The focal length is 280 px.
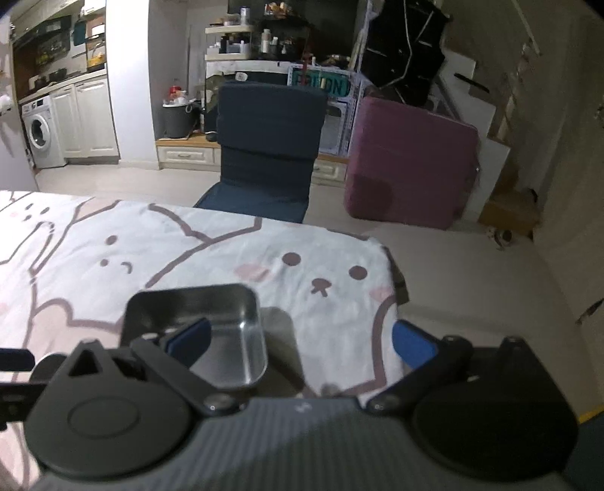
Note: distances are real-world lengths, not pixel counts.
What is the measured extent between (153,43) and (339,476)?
2.36 metres

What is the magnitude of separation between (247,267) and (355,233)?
1402mm

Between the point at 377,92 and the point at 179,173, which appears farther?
the point at 179,173

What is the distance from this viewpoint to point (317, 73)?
1482 millimetres

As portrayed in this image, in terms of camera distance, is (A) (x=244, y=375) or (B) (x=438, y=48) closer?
(A) (x=244, y=375)

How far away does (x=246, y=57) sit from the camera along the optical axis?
1517 millimetres

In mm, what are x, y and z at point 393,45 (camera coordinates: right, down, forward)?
(526, -1214, 1205)

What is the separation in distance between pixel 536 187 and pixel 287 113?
2.59 metres

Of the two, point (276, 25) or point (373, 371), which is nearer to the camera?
point (373, 371)

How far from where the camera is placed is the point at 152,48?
1.41 metres

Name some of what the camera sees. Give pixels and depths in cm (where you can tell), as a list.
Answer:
- purple box (412, 159): 153.8 cm
- washing machine (40, 130)
- steel bowl (230, 329): 29.1 cm
- dark blue chair (270, 147): 96.2 cm

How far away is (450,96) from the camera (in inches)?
54.44

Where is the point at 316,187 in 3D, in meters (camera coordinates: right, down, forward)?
(0.109, -0.515, 2.033)

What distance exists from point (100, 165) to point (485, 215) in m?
3.50

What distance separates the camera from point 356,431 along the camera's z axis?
0.156 ft

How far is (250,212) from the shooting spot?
3.290 feet

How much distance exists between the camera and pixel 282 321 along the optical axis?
0.31 meters

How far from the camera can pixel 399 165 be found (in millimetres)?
1567
